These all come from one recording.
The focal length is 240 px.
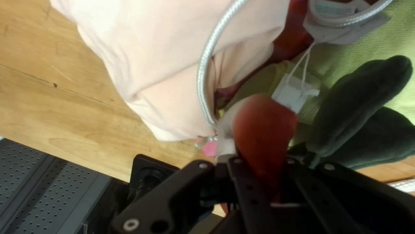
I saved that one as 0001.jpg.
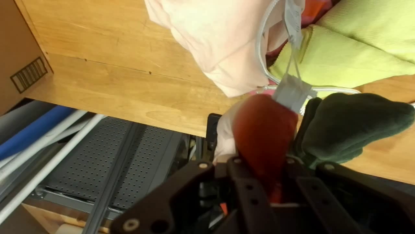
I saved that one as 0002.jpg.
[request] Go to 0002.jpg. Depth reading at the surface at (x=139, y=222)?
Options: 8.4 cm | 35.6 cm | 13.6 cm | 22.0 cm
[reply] 8.4 cm
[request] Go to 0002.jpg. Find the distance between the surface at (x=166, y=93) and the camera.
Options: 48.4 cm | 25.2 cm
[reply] 48.4 cm
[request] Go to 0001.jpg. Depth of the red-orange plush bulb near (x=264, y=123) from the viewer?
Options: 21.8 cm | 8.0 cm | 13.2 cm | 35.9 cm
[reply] 13.2 cm
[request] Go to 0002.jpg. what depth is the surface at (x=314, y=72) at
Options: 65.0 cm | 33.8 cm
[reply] 33.8 cm
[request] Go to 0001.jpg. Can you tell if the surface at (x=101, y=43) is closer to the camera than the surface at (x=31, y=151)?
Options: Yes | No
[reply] Yes
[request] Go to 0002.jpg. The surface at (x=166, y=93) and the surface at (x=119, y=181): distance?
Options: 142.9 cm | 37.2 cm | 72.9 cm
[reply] 72.9 cm
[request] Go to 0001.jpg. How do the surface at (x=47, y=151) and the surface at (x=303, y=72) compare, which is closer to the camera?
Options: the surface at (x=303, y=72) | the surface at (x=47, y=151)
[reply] the surface at (x=303, y=72)
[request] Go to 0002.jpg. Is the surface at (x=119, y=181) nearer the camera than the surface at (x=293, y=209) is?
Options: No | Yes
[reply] No
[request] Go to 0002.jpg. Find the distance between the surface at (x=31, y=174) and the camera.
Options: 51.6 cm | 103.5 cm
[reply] 103.5 cm
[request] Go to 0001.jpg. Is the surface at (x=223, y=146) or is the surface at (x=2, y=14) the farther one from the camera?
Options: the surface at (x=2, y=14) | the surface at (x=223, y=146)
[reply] the surface at (x=2, y=14)
